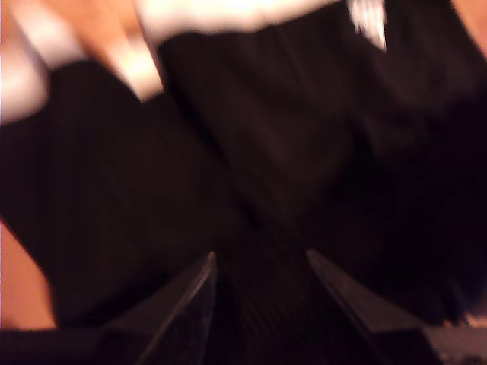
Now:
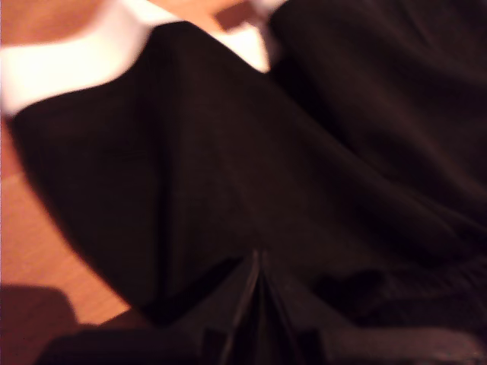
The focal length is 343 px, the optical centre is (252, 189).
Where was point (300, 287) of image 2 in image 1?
on the gripper
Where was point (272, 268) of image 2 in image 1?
on the gripper
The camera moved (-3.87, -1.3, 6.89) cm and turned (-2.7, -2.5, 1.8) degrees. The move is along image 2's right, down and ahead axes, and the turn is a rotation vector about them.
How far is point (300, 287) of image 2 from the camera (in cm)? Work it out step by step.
Match in image 1: it moves with the camera, so can't triangulate
Depth by eye ≈ 9.9 cm
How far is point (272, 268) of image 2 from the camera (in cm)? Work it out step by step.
Match in image 1: it moves with the camera, so can't triangulate
Depth by eye ≈ 11.3 cm
